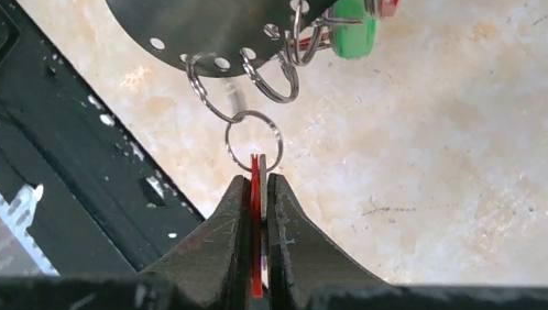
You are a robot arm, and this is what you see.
From the camera, how far is pixel (462, 91) in cm?
Answer: 27.4
From the camera, how far is pixel (459, 53) in cm?
Answer: 27.2
From the camera, how far is pixel (533, 168) in cm?
Answer: 27.0
From the camera, how far is pixel (167, 165) in cm?
Answer: 33.5
From the camera, how far is pixel (145, 155) in cm?
Answer: 33.8
